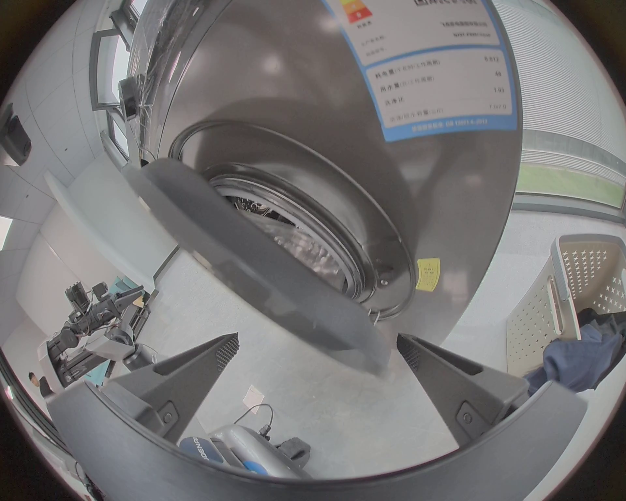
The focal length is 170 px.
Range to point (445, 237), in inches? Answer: approximately 3.8 inches
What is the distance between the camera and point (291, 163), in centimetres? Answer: approximately 11.1 centimetres
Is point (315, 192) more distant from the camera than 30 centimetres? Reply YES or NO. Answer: NO
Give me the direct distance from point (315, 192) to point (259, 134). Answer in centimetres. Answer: approximately 5.8 centimetres
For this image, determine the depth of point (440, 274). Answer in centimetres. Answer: approximately 12.3 centimetres
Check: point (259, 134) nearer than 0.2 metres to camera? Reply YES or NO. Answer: YES
